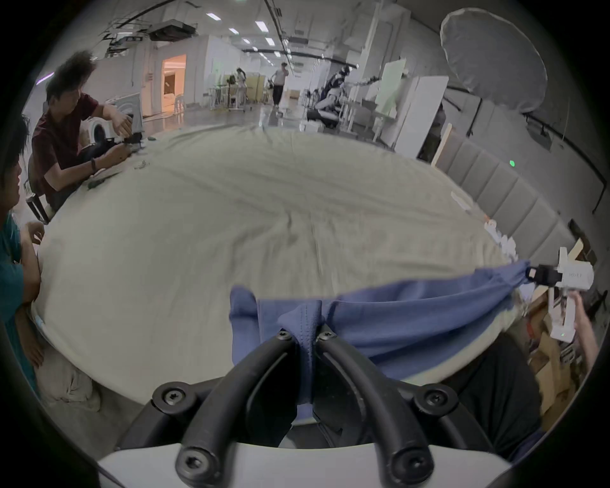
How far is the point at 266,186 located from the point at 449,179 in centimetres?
123.3

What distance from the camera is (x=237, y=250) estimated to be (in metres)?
0.255

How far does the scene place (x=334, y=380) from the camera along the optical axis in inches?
2.63

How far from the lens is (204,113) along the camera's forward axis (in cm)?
359.1

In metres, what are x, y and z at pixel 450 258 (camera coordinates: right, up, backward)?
(0.348, -0.033, -0.343)

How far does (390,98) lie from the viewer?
8.677ft

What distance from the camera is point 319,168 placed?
510mm

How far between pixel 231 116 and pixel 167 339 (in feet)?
15.781

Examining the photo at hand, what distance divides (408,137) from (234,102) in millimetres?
4968

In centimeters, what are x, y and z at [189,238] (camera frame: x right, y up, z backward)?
(-18.6, 1.0, -25.2)

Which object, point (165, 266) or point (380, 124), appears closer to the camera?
point (165, 266)

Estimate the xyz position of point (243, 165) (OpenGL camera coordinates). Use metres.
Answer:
(-0.167, 0.216, -0.445)

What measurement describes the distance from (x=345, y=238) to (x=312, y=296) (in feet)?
0.437

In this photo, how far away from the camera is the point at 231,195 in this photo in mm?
343

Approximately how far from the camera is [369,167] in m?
0.624

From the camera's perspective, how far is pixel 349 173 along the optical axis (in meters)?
0.530

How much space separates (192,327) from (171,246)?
14.0 centimetres

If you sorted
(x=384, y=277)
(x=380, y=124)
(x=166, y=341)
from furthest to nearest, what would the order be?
(x=380, y=124) > (x=384, y=277) > (x=166, y=341)

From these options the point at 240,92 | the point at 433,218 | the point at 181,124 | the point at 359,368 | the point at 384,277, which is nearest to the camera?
the point at 359,368

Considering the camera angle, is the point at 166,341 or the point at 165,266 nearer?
the point at 166,341

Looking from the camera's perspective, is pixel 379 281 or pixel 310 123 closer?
pixel 379 281

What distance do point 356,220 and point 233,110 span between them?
552.2cm

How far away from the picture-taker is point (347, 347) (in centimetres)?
7.5
